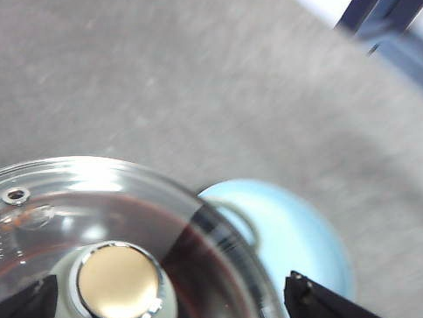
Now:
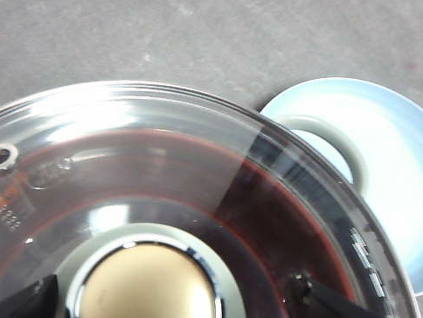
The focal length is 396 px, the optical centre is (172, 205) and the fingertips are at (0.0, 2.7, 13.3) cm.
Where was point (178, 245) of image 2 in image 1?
[140, 252]
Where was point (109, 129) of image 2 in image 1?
[90, 190]
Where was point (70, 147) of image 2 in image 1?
[62, 198]
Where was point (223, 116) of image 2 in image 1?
[174, 193]
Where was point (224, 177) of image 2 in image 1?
[170, 237]
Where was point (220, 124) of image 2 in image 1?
[172, 199]
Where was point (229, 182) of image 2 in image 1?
[174, 242]
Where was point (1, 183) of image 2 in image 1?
[12, 213]
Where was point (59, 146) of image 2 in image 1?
[55, 196]
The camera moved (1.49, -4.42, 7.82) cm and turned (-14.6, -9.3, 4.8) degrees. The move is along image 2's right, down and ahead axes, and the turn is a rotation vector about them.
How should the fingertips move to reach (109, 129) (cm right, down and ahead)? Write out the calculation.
Match in image 1: (90, 190)
Lens distortion: small
With the camera's turn undone = (90, 190) rotated by (14.6, 9.3, -4.8) degrees = (148, 91)
Shift in x = 148 - 109 = 39 px
Pixels from centre = 148 - 172 = -24 px
Depth = (focal length × move right - pixels from centre × move ahead) / shift = (396 × 1.49 - (-24) × 7.82) / 39 = (590.04 - (-187.68)) / 39 = 777.72 / 39 = 19.9 cm
Right of the camera = (x - centre x) × depth / focal length = (109 - 172) × 19.9 / 396 = -3.2 cm
Down from the camera = (y - centre y) × depth / focal length = (129 - 205) × 19.9 / 396 = -3.8 cm
Offset = (right, down, depth) - fingertips = (-3.2, -3.8, 19.9) - (0.0, 2.7, 13.3) = (-3.2, -6.5, 6.6) cm
Between the fingers? no
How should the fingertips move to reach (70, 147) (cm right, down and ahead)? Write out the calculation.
Match in image 1: (62, 198)
Lens distortion: small
With the camera's turn undone = (62, 198) rotated by (14.6, 9.3, -4.8) degrees = (122, 103)
Shift in x = 122 - 70 = 52 px
Pixels from centre = 122 - 172 = -50 px
Depth = (focal length × move right - pixels from centre × move ahead) / shift = (396 × 1.49 - (-50) × 7.82) / 52 = (590.04 - (-391)) / 52 = 981.04 / 52 = 18.9 cm
Right of the camera = (x - centre x) × depth / focal length = (70 - 172) × 18.9 / 396 = -4.9 cm
Down from the camera = (y - centre y) × depth / focal length = (147 - 205) × 18.9 / 396 = -2.8 cm
Offset = (right, down, depth) - fingertips = (-4.9, -2.8, 18.9) - (0.0, 2.7, 13.3) = (-4.9, -5.5, 5.6) cm
Between the fingers? no
